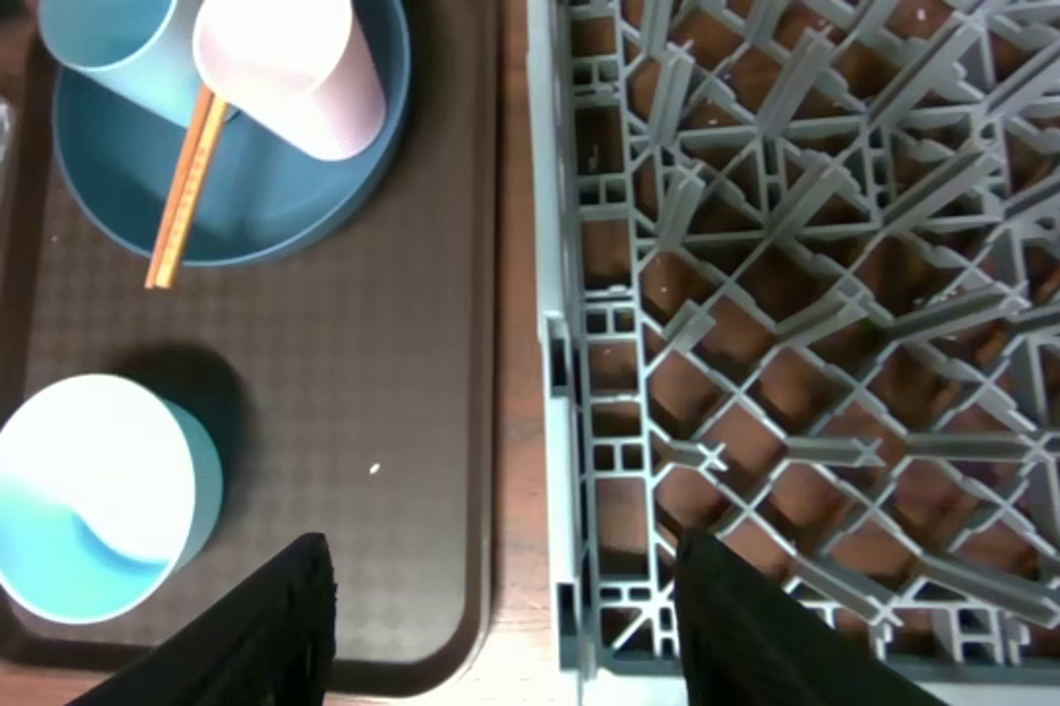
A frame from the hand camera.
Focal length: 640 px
Question: Suppose you stand behind the camera facing the same way. Which shoulder, left or right, is the brown tray located at (319,347) closer to?
Answer: left

Question: If the goal is to get the light-blue cup located at (99,482) farther from the photo's vertical midline, should I tap its right or left side?
Answer: right

Question: Moving the light-blue cup located at (99,482) only sideways to close the gap with the pale-pink cup located at (284,59), does it go right or left?
Answer: right

